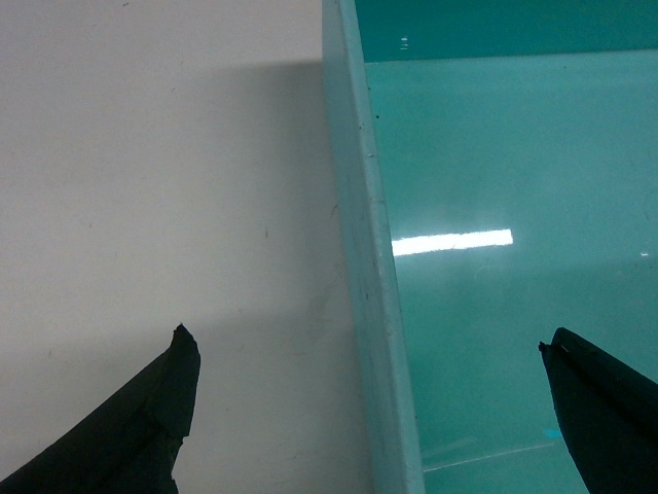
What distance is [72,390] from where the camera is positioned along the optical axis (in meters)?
0.162

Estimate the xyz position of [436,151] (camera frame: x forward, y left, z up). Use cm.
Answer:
(20.1, -4.7, 5.1)

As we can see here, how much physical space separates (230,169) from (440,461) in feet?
0.512

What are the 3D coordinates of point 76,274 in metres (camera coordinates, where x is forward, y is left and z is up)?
(0.171, 0.109, -0.007)

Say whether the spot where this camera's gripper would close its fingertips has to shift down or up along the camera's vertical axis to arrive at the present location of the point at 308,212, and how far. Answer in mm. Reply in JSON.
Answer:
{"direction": "up", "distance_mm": 43}

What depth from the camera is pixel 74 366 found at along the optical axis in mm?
164

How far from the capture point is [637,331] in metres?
0.198

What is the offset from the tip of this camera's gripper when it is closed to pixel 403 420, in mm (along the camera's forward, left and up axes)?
(-15, -5, -11)

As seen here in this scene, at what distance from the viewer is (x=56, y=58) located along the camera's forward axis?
18.9cm

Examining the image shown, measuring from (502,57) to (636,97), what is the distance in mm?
82

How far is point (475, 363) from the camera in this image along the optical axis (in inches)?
7.26

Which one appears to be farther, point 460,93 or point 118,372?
point 460,93

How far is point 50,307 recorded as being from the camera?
0.168 metres

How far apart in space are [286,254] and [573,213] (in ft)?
0.474

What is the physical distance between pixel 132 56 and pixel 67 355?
0.138 meters

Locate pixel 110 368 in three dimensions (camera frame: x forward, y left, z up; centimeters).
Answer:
(16.6, 9.1, -4.5)

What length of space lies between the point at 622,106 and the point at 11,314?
0.311 metres

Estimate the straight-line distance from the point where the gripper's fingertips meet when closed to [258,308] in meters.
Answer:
0.090

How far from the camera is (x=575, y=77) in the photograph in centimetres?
22.5

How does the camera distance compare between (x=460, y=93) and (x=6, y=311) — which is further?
(x=460, y=93)

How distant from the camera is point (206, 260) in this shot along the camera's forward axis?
0.180 metres

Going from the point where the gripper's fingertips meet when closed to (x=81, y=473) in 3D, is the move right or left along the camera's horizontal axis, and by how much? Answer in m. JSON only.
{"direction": "left", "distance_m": 0.046}

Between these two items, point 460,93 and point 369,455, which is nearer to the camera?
point 369,455

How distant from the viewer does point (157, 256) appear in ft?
0.580

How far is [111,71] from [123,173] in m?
0.051
